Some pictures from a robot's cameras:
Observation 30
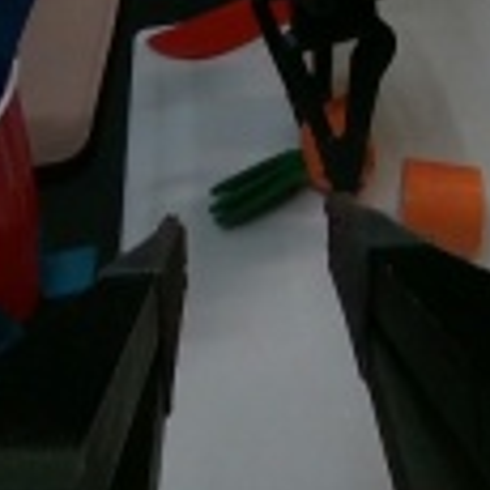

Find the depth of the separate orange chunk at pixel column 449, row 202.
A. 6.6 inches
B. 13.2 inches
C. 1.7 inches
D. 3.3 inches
B. 13.2 inches

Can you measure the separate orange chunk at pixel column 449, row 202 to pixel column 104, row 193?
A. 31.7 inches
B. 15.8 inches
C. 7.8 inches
C. 7.8 inches

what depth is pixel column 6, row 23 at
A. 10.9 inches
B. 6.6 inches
A. 10.9 inches

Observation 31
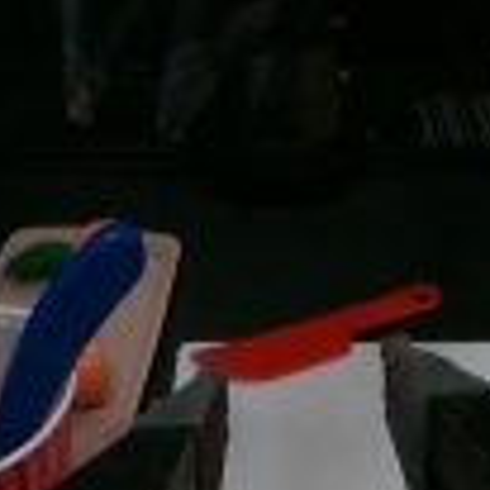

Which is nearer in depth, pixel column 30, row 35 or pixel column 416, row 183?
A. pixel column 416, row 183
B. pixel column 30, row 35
A. pixel column 416, row 183

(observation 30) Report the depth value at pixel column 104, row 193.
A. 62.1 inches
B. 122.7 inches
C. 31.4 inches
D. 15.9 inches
D. 15.9 inches

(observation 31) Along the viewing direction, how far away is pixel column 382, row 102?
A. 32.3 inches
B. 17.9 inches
A. 32.3 inches

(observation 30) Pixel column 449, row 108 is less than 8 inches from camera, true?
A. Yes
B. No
B. No

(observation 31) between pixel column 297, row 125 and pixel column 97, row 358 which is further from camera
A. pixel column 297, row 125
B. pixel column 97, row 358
A. pixel column 297, row 125

